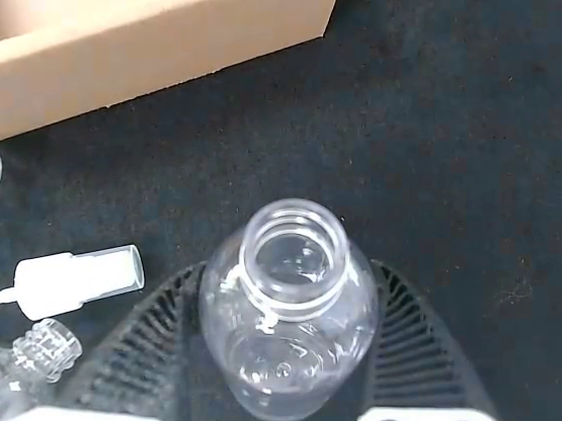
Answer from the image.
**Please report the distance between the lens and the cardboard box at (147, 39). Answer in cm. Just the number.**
15.4

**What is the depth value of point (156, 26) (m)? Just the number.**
0.147

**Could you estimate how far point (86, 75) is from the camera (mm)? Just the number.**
164

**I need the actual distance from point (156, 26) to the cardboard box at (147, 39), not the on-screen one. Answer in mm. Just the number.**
9

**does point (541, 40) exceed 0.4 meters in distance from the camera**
No.

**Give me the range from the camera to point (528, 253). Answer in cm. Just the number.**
20.2

